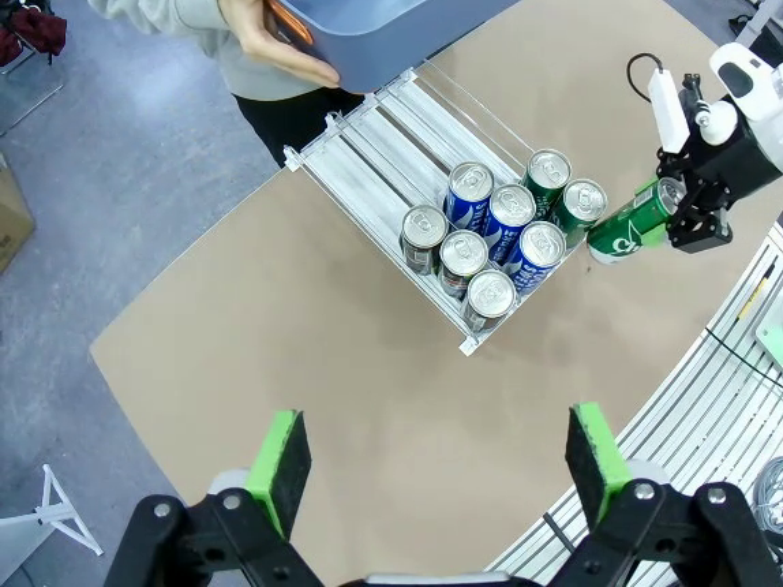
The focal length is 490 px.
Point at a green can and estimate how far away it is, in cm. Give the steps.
Location: (583, 204)
Edges: (561, 198), (594, 225)
Size in the image = sqrt((594 - 561)^2 + (225 - 198)^2) = 43 px
Physical size ≈ 4.9 cm
Distance from the camera = focal length * physical size / size in the image = 490 * 4.9 / 43 = 55.8 cm
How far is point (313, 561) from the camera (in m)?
0.54
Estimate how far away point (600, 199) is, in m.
0.54
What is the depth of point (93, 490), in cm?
128.9
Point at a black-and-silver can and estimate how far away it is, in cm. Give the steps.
Location: (426, 224)
Edges: (402, 233), (440, 244)
Size in the image = sqrt((440 - 402)^2 + (244 - 233)^2) = 40 px
Physical size ≈ 4.3 cm
Distance from the camera = focal length * physical size / size in the image = 490 * 4.3 / 40 = 52.7 cm
